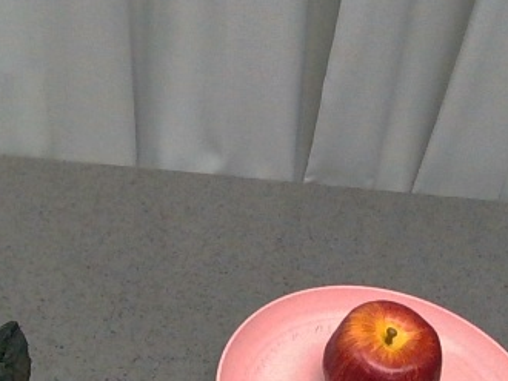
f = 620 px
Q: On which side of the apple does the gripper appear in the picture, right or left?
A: left
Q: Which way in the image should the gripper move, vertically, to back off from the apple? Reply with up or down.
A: up
